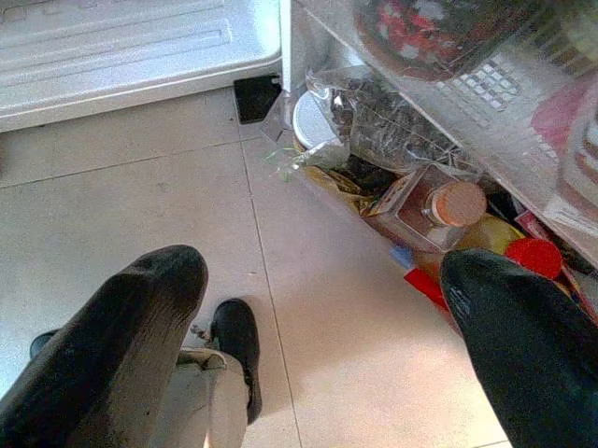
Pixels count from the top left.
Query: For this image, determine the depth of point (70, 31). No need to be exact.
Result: 63 centimeters
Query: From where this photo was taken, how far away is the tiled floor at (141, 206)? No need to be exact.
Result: 70 centimeters
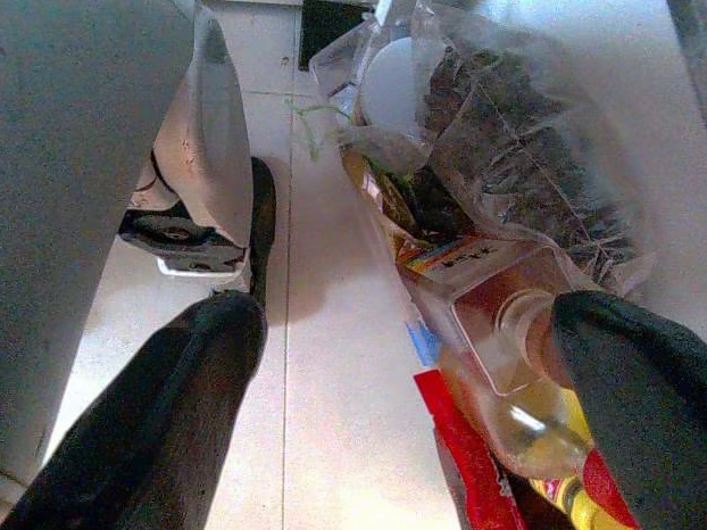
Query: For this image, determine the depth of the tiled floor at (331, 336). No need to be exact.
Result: 62 centimeters
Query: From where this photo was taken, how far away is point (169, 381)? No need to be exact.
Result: 7 centimeters
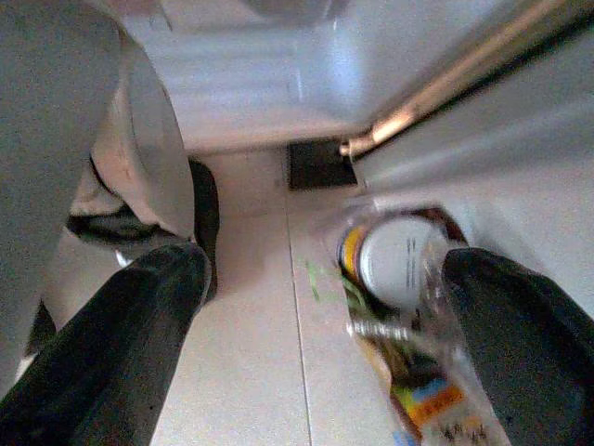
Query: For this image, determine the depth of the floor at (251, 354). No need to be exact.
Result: 61 centimeters
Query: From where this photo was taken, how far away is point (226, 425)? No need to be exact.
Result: 60 centimeters
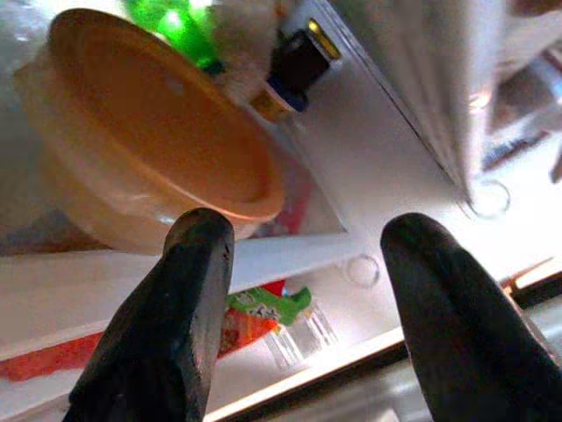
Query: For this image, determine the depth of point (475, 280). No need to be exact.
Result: 7 centimeters
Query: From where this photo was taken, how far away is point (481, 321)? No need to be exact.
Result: 6 centimeters
